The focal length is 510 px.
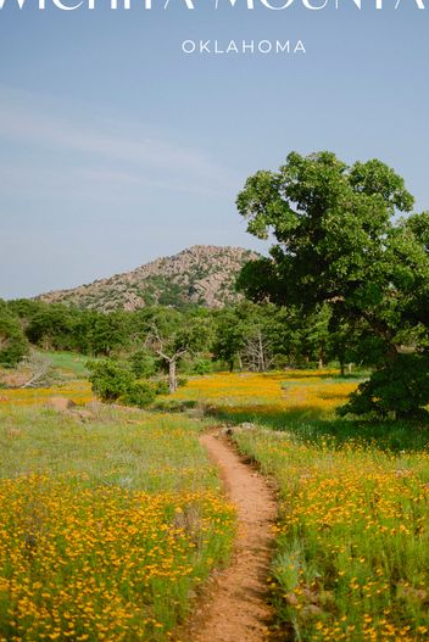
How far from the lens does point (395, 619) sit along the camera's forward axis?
20.5 feet

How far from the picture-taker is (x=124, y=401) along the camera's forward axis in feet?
120

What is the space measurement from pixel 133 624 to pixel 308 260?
52.9ft

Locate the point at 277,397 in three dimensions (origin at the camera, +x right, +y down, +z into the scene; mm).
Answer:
(4799, 5813, 38486)

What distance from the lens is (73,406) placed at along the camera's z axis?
32.6 m

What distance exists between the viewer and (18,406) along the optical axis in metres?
32.3

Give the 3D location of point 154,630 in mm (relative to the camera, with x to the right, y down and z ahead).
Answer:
(-739, 3839, 6460)

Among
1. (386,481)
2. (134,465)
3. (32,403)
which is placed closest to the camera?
(386,481)

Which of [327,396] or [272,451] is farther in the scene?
[327,396]

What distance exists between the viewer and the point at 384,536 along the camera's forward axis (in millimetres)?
8323

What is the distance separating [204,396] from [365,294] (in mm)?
25714

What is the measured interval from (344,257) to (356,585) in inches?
525

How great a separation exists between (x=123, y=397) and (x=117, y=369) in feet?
6.93

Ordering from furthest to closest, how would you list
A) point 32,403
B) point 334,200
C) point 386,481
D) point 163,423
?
point 32,403 > point 163,423 > point 334,200 > point 386,481

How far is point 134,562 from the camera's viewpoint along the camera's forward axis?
25.8 feet

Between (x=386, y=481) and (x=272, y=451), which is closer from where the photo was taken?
(x=386, y=481)

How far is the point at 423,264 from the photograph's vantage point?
746 inches

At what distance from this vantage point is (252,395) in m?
41.3

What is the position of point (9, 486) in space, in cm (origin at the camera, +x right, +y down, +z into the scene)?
(-463, 375, 1190)

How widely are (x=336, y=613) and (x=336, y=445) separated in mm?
10052

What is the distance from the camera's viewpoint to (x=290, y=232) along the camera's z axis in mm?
20157

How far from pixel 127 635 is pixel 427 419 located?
16781 millimetres
